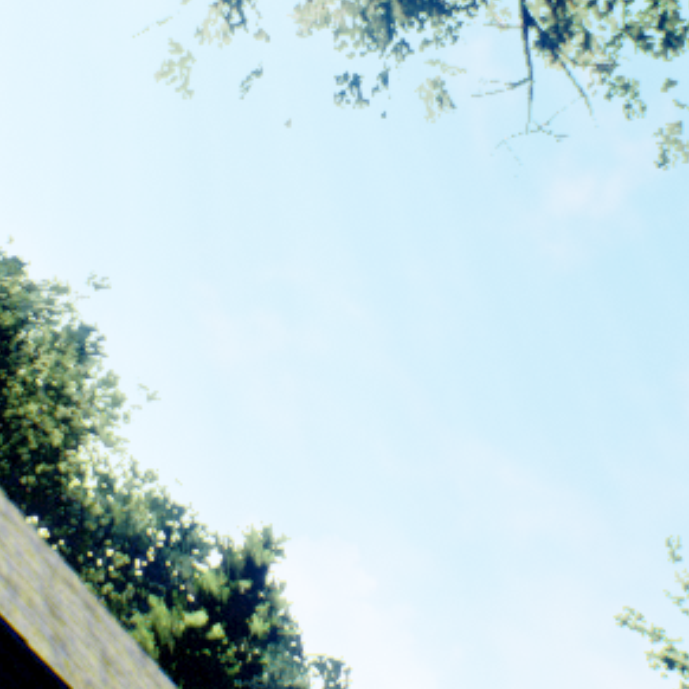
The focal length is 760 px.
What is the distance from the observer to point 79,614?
19525 millimetres

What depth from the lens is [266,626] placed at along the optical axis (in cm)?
6880

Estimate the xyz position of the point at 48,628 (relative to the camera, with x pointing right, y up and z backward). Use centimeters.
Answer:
(-636, -591, -1659)

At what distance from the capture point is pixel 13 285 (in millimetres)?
52890

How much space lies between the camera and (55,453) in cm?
7322

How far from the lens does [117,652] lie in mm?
20421

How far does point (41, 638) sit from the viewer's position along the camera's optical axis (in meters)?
15.8

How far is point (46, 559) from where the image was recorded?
66.0 feet

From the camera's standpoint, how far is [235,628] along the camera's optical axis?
62.7 meters

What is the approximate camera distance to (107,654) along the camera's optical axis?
19.4 metres
